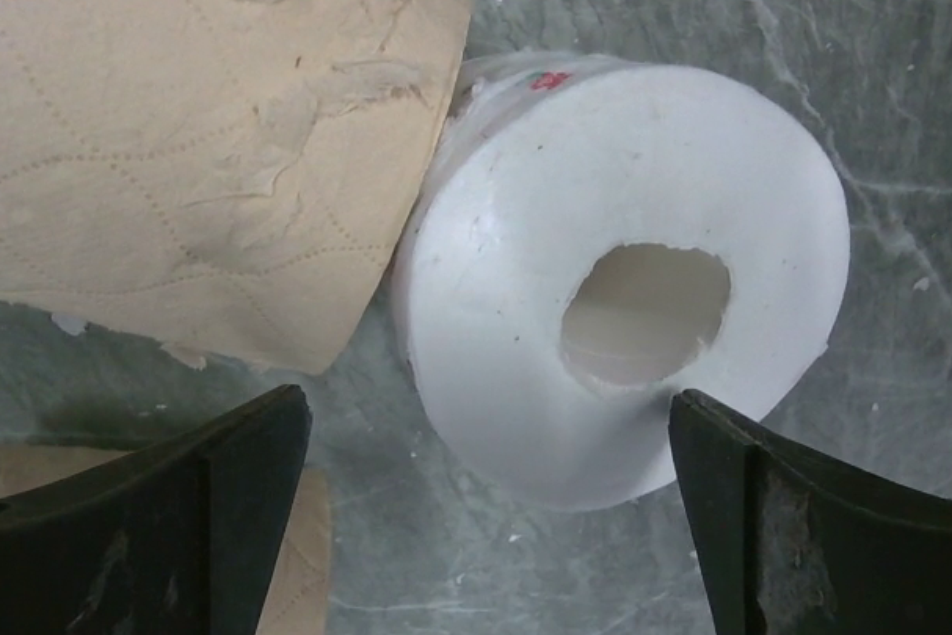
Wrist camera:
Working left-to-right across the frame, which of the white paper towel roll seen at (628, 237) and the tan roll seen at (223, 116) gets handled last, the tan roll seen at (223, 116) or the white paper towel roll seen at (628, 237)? the white paper towel roll
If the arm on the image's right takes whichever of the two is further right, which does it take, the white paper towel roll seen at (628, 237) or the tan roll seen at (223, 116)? the white paper towel roll
